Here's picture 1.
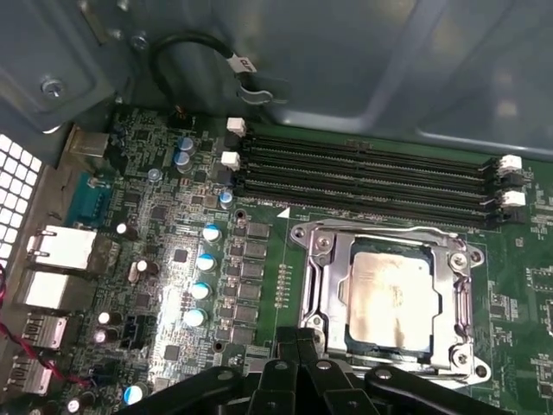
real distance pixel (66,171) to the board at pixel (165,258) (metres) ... 0.062
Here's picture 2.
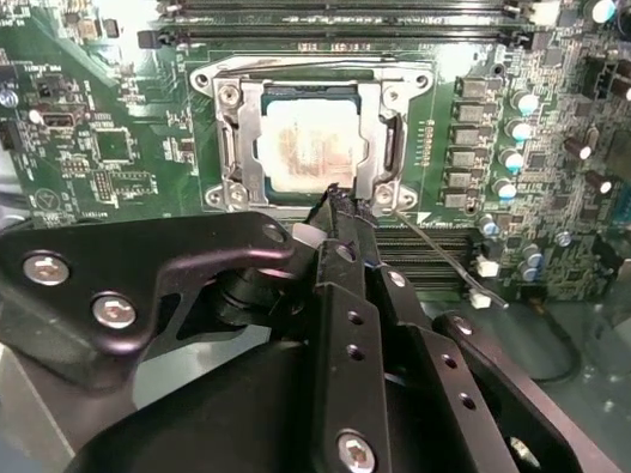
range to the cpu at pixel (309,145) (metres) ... 0.210
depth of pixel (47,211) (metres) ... 0.237
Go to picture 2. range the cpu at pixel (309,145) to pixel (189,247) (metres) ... 0.129
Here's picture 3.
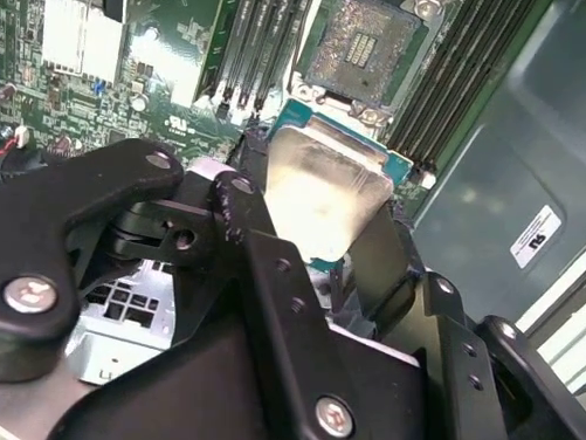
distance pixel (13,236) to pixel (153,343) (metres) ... 0.272
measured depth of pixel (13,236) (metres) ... 0.066
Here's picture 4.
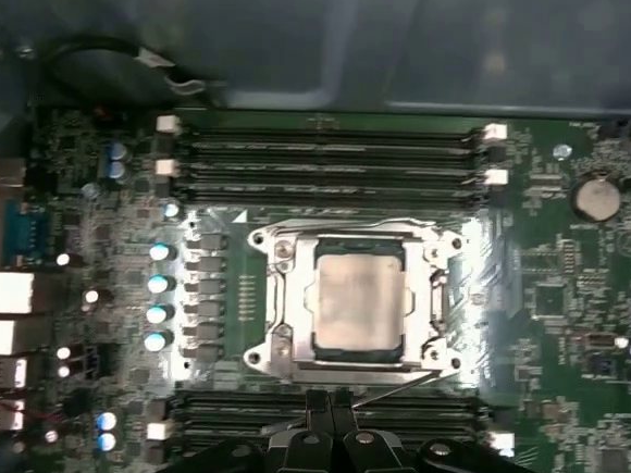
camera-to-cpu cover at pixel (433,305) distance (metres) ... 0.199
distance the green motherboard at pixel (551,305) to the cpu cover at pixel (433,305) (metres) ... 0.058
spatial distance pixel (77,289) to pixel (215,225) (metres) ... 0.071
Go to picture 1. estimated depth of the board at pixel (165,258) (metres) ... 0.174
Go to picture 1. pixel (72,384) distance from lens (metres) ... 0.151
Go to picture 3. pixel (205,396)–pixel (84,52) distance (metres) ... 0.271
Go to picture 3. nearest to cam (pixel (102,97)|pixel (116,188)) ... pixel (116,188)
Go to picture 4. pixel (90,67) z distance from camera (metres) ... 0.170
